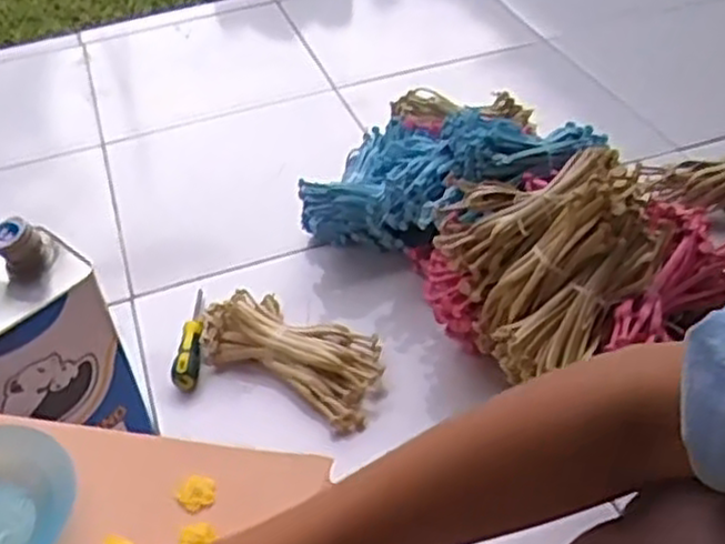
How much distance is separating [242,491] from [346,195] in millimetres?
489

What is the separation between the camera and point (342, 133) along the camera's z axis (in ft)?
4.170

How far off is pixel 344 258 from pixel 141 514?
0.568 m

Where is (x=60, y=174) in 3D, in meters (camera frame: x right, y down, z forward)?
(-0.469, -0.151, 1.272)

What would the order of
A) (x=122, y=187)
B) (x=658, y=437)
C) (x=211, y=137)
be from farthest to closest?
(x=122, y=187) > (x=211, y=137) > (x=658, y=437)

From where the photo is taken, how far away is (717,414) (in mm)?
296

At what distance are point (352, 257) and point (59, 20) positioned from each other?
147.2cm

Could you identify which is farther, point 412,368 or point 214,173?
point 214,173

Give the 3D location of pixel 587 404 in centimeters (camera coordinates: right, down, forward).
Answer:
(9.3, 5.5, 34.2)

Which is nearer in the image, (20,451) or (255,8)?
(20,451)

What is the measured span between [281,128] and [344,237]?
1.164 feet

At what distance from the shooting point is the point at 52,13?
2170mm

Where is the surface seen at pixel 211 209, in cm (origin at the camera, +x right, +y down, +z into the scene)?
(-27.3, -11.4, 148.9)

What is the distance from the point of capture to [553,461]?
34.4cm

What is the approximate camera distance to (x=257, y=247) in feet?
4.994

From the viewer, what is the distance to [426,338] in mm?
1030

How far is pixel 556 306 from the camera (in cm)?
78.4

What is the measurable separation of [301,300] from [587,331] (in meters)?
0.445

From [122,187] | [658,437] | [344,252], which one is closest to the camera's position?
[658,437]

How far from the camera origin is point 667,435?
1.084ft

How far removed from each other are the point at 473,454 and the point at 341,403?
1.666 feet

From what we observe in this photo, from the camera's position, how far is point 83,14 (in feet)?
7.139

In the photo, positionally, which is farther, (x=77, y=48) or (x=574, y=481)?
(x=77, y=48)
